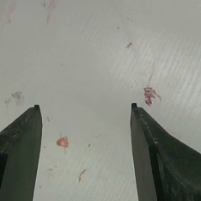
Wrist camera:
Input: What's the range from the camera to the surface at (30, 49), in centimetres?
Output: 34.8
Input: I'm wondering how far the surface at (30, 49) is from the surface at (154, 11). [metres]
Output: 0.135
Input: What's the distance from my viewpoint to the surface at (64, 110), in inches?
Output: 12.5
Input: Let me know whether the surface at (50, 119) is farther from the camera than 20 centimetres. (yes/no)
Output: Yes.
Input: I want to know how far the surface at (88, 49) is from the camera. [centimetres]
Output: 31.6
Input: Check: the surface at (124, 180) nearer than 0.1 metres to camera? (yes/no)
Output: No.
